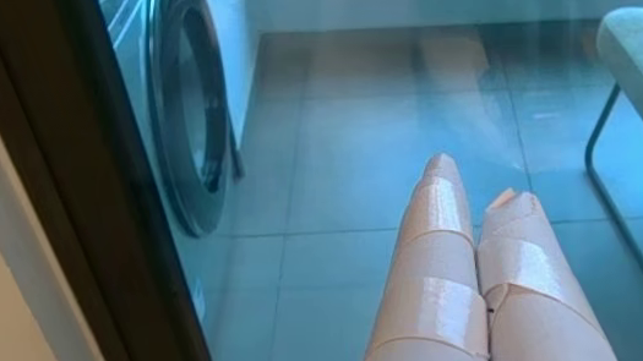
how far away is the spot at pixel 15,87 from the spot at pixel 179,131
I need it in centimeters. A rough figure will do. 17 cm
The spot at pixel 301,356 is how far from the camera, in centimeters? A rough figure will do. 115 cm
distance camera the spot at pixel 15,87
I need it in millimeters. 832 mm
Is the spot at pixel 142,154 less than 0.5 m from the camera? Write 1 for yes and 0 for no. 0
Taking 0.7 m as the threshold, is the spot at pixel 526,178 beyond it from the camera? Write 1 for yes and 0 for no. 1
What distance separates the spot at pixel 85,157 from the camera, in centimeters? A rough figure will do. 88 cm
